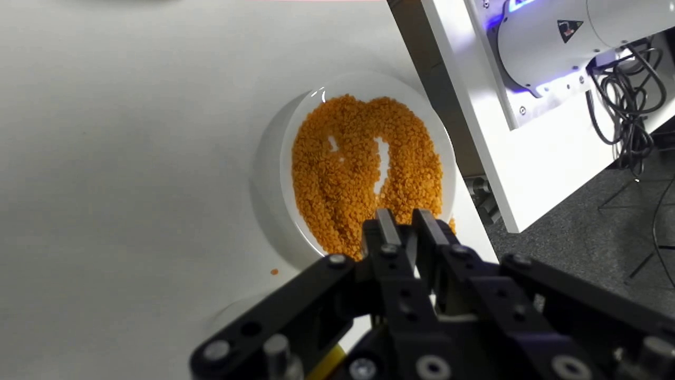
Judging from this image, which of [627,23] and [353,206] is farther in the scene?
[627,23]

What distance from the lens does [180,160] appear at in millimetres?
288

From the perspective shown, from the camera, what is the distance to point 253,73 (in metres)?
0.318

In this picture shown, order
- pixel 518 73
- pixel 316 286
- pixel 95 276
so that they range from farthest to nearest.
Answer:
pixel 518 73
pixel 95 276
pixel 316 286

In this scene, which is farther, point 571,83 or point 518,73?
point 571,83

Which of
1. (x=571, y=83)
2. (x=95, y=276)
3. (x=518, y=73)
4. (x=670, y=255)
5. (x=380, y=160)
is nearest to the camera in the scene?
(x=95, y=276)

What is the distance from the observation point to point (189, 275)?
282mm

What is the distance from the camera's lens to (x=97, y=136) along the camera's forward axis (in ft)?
0.877

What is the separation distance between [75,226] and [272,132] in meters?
0.153

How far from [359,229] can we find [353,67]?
15.5cm

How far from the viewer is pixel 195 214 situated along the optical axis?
0.946 feet

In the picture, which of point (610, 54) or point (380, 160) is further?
point (610, 54)

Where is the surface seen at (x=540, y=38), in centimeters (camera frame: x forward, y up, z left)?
(61.9, 24.8, -32.9)

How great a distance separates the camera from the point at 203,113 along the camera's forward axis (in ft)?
0.979

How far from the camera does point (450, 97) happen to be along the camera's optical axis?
750mm

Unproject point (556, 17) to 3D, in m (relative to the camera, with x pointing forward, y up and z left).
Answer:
(0.592, 0.270, -0.340)

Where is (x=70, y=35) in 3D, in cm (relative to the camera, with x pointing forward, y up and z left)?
(26.6, 10.9, 18.7)

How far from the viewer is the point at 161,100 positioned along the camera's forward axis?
0.286 metres

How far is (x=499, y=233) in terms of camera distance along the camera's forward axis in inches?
68.05

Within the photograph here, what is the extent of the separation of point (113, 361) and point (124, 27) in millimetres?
236

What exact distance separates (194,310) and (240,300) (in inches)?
1.31

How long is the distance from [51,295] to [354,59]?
301 millimetres

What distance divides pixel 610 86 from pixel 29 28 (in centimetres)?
103.0
